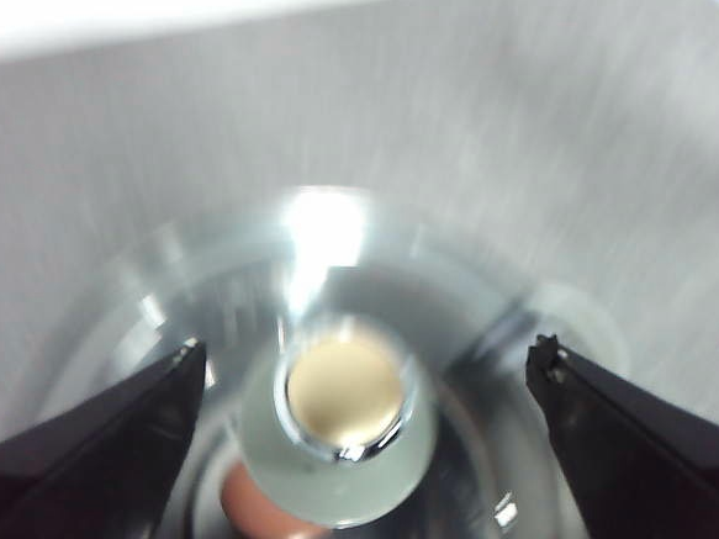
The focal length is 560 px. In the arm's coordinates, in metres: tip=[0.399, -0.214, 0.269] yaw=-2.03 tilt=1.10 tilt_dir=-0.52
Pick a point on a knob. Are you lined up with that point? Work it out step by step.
Knob: at (347, 391)
Where the gripper would land if lowered straight down: (346, 452)
Error right in the image ≈ -0.001 m
Error up in the image ≈ 0.017 m
Image right, in the arm's axes = (cos(yaw), sin(yaw)) = (cos(-2.03), sin(-2.03)) = (-0.443, -0.896)
Image up, in the arm's axes = (-sin(yaw), cos(yaw)) = (0.896, -0.443)
Move = error right · image right + error up · image up = -0.001 · (-0.443, -0.896) + 0.017 · (0.896, -0.443) = (0.016, -0.007) m
Target = tip + move = (0.399, -0.214) + (0.016, -0.007) = (0.415, -0.221) m
Length of the move = √(0.016² + (-0.007)²) = 0.017 m
Lined up (within 0.02 m)? 0.017 < 0.02, so yes
